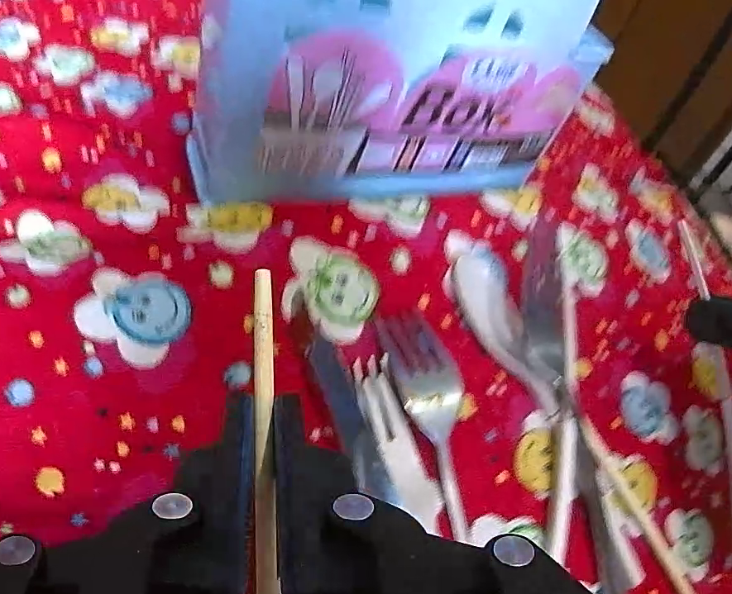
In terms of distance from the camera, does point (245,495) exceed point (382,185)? No.
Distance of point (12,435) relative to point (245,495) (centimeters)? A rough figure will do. 10
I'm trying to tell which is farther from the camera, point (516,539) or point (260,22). point (260,22)
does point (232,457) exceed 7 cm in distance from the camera Yes.
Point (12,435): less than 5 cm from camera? No.
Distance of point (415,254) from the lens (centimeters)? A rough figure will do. 22
